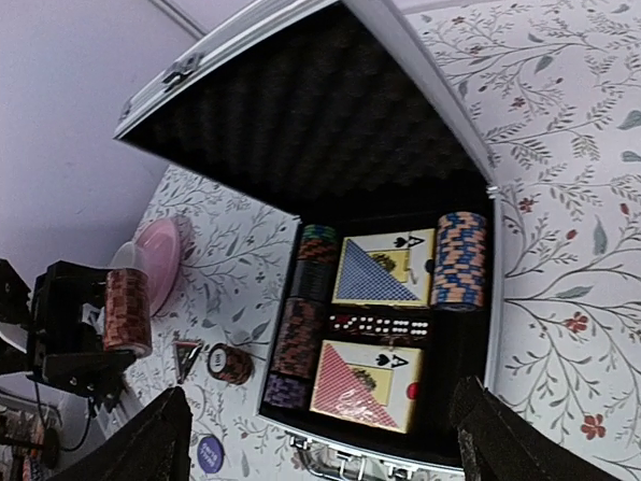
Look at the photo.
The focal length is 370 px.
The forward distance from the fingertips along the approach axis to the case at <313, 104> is 15.6 cm.
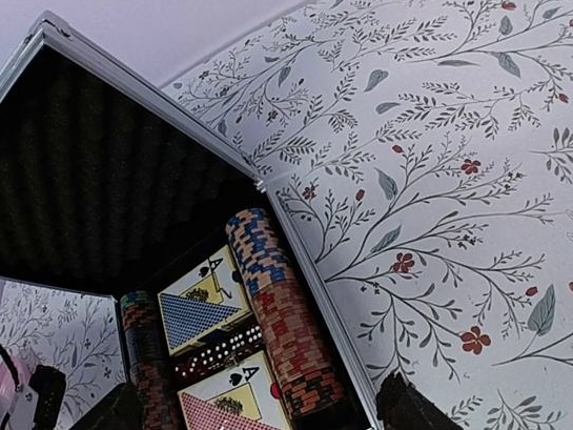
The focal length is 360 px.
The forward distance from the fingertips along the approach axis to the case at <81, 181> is 15.4 cm.
